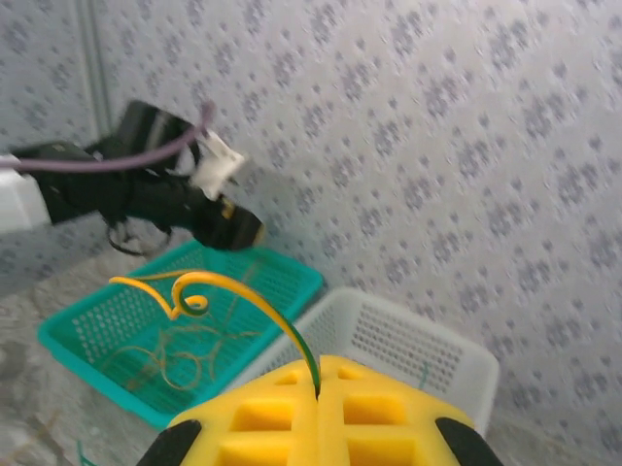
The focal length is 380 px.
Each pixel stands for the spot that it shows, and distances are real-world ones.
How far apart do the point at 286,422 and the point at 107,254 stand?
87.1 centimetres

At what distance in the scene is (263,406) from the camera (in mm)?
72

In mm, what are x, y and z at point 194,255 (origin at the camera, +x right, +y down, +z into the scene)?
(-219, 42, 708)

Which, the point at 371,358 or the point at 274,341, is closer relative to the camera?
the point at 274,341

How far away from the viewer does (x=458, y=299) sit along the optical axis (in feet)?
1.823

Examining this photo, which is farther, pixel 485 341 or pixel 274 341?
pixel 485 341

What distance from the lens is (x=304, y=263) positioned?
680 millimetres

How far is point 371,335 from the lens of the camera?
2.033ft

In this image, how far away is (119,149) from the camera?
0.383m

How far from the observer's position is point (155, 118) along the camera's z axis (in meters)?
0.389

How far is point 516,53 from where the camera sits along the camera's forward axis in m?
0.410

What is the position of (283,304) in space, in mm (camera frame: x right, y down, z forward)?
(-53, 130, 697)

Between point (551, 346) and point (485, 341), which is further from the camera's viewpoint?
point (485, 341)

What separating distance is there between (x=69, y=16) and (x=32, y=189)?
0.553m

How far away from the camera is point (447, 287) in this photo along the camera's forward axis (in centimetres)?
55.7

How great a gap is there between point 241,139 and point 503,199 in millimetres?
417

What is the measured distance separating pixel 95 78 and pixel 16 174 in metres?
0.529
